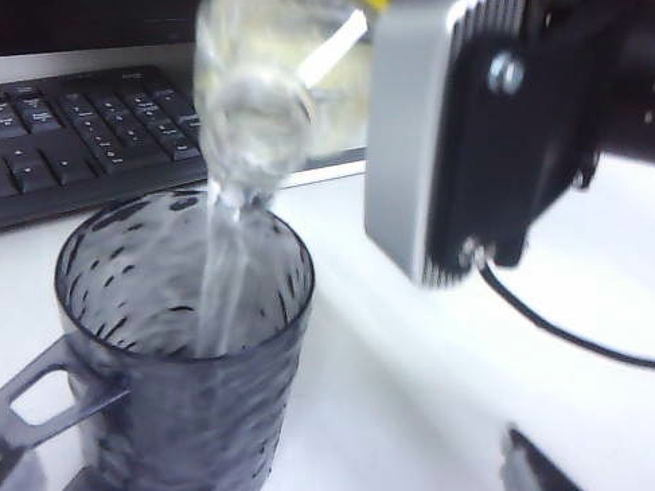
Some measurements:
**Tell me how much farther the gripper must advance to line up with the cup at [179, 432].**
5.8 centimeters in the pointing direction.

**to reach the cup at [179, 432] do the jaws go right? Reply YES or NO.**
NO.

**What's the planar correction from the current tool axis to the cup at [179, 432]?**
It's 3.4 centimeters to the left and 6.1 centimeters down.

